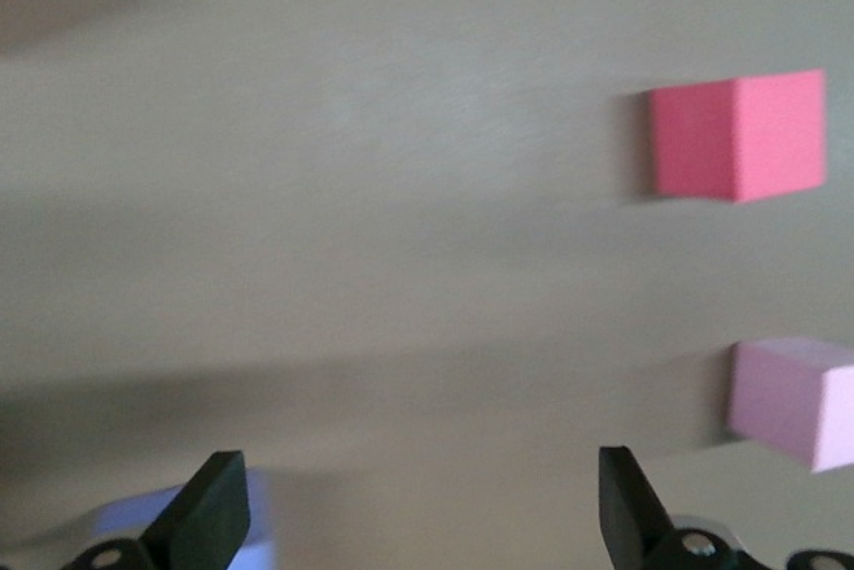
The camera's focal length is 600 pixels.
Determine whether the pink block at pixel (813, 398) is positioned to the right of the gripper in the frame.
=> yes
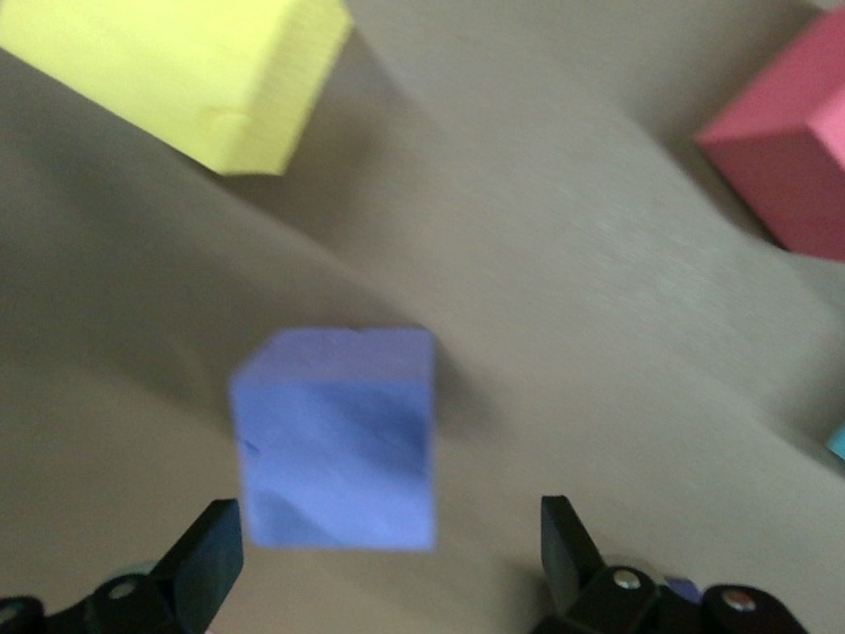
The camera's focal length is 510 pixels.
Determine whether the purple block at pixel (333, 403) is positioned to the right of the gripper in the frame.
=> no
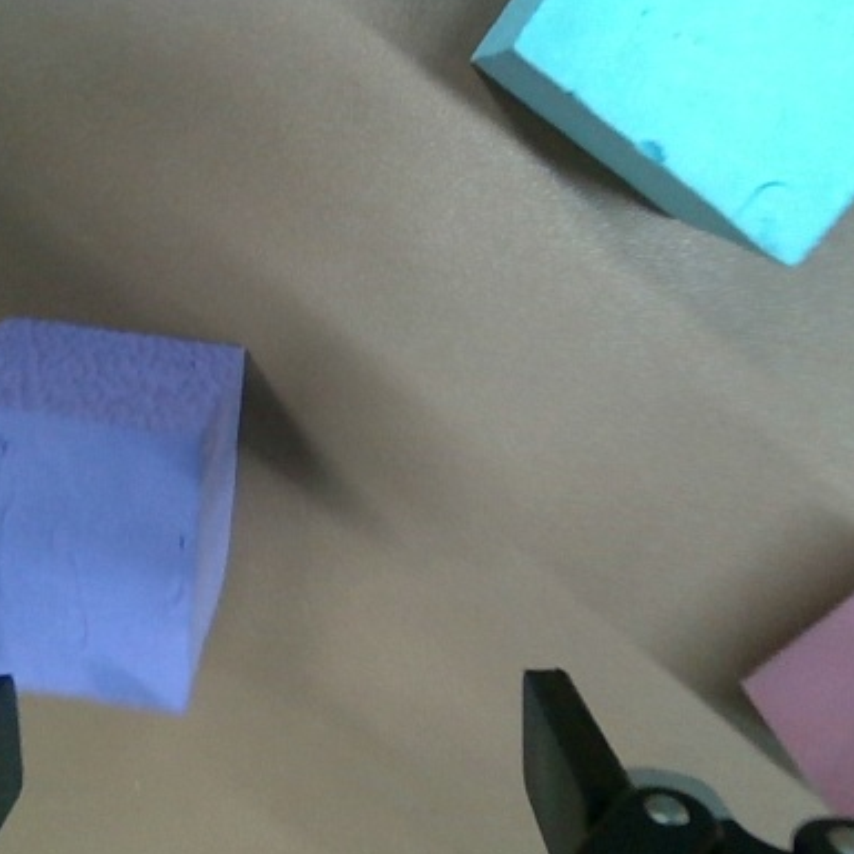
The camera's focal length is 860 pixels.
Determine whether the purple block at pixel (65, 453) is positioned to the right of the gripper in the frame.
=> no
